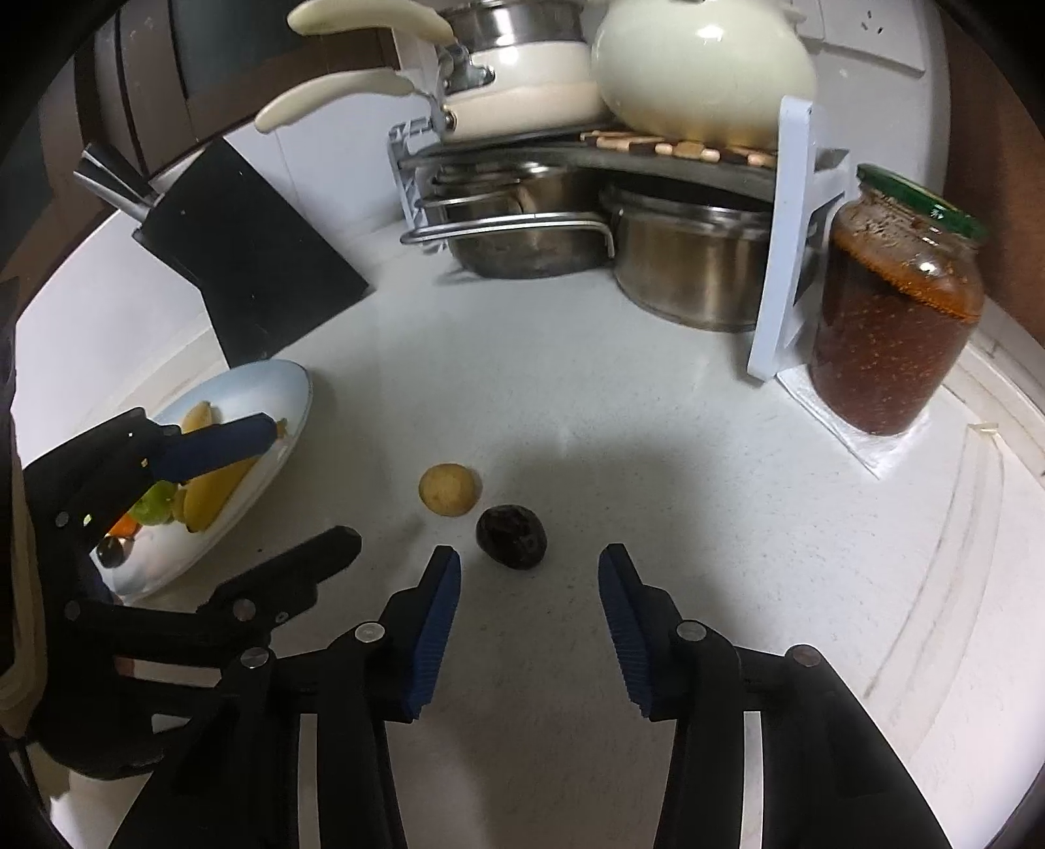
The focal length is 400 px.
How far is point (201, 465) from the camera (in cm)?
12.1
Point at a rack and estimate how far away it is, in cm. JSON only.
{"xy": [784, 216], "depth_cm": 12.8}
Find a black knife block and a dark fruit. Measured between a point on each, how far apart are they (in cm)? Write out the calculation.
Black knife block: pixel (249, 262), depth: about 27.1 cm
Dark fruit: pixel (511, 537), depth: about 15.7 cm
Difference in the image plane: about 32.0 cm
Depth difference = 27.1 - 15.7 = 11.4 cm
Straight-line distance = sqrt(difference in the image plane^2 + depth difference^2) = sqrt(32.0^2 + 11.4^2) = 34.0 cm
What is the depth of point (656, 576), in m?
0.16
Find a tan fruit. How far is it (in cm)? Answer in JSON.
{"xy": [449, 490], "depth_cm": 17.9}
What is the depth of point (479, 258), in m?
0.34
